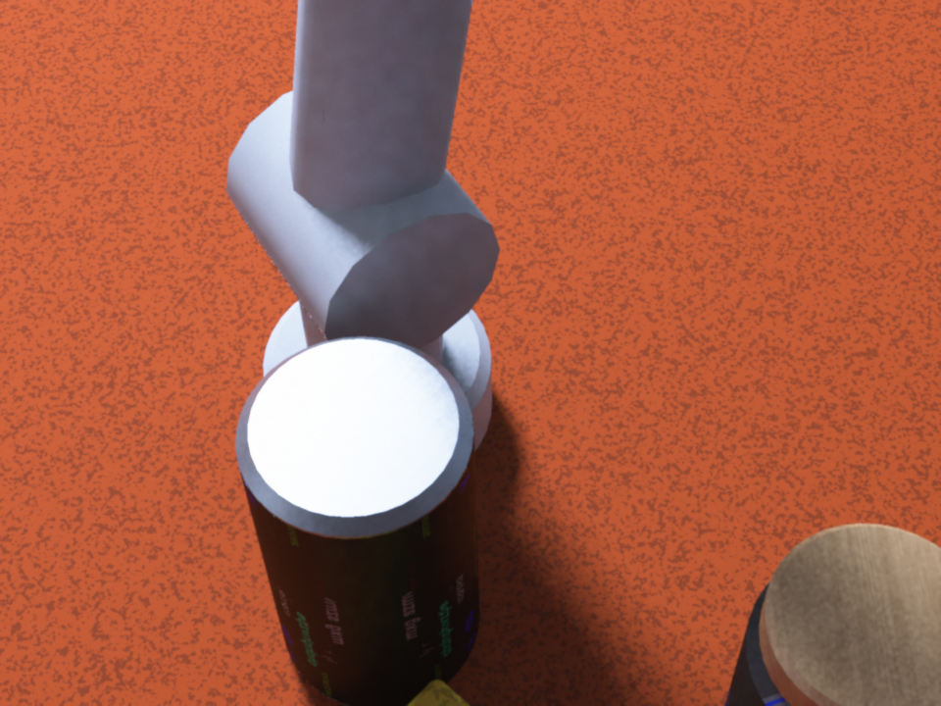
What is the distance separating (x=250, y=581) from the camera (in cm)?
53.9

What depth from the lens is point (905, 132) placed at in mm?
657

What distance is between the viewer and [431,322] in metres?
0.494

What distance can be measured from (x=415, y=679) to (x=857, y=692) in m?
0.164

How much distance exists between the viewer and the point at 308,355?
17.49 inches

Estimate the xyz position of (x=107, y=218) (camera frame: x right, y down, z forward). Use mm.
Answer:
(-148, -55, 637)

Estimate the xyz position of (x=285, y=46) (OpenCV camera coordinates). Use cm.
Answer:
(-8.2, -13.6, 69.5)

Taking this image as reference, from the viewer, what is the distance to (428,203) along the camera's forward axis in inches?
18.05

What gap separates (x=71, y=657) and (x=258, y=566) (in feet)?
0.226

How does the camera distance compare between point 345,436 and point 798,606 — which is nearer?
point 798,606

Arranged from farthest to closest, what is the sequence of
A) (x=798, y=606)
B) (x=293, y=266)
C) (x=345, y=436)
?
(x=293, y=266)
(x=345, y=436)
(x=798, y=606)

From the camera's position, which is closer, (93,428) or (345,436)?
(345,436)

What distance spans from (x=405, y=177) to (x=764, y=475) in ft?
0.622

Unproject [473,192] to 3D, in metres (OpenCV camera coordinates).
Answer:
(0.001, -0.066, 0.642)

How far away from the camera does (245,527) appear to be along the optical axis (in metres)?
0.552

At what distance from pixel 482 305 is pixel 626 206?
0.077 m

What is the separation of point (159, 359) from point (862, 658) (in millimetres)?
312

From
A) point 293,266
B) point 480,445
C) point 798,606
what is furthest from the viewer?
point 480,445

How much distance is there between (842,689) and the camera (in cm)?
37.4

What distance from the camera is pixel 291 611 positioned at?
46.9 cm

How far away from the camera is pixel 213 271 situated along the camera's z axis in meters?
0.620

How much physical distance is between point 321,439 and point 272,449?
0.014 metres
